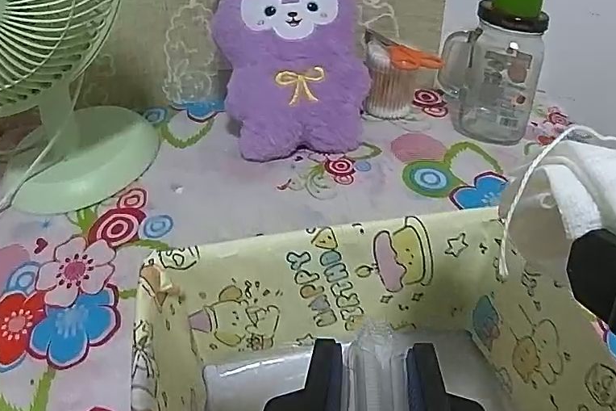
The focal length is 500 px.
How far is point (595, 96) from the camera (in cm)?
67.3
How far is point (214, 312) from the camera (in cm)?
24.6
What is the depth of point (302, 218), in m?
0.40
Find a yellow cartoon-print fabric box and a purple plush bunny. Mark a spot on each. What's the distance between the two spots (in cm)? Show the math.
Yellow cartoon-print fabric box: pixel (225, 301), depth ≈ 24.3 cm
Purple plush bunny: pixel (283, 20), depth ≈ 41.9 cm
Difference across the image ≈ 22.5 cm
Depth difference = 41.9 - 24.3 = 17.6 cm
Straight-line distance = √(difference across the image² + depth difference²) = √(22.5² + 17.6²) = 28.6 cm
